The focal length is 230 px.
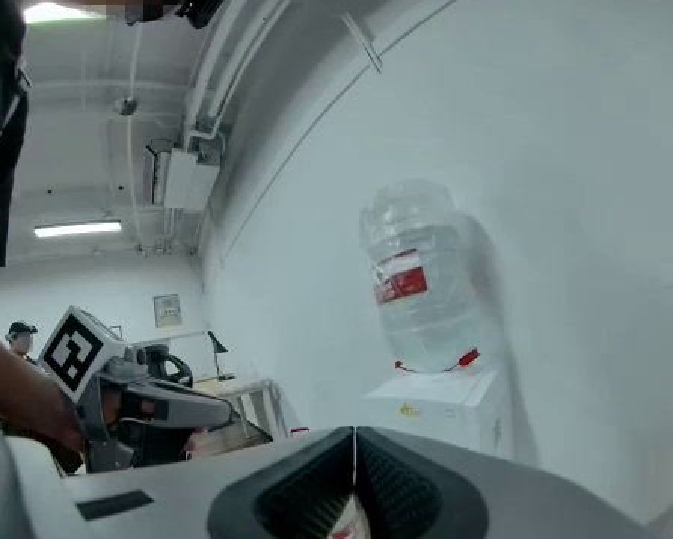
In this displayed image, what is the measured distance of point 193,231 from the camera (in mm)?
3280

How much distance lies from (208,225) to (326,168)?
2276 mm

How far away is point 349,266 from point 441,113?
1.922 ft

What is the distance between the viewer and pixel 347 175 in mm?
859

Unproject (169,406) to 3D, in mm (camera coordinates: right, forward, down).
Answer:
(-146, 152, 110)

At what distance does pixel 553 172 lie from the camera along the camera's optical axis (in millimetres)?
368

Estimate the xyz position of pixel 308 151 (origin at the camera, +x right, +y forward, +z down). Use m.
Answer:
(-0.137, 1.054, -0.558)

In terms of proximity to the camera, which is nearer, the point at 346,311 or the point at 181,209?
the point at 346,311

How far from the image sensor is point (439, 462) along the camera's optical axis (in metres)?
0.06

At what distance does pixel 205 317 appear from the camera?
3356 mm

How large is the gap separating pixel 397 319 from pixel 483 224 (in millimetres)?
322

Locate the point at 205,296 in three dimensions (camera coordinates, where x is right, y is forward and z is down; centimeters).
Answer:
(-192.5, 315.8, 35.1)

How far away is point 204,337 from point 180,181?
233.2cm

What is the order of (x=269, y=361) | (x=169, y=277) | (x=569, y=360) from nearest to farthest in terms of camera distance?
(x=569, y=360), (x=269, y=361), (x=169, y=277)

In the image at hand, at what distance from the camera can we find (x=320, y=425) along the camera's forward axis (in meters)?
1.08

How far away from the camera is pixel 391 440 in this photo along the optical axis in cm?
7.6

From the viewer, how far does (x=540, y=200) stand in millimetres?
394

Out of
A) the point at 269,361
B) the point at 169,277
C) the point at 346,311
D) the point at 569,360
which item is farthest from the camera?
the point at 169,277

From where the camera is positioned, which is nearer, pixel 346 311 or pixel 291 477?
pixel 291 477

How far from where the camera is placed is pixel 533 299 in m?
0.41

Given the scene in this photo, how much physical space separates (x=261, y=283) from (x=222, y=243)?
99.9 cm

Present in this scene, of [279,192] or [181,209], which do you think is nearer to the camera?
[279,192]

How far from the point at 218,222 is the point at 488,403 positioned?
2606mm
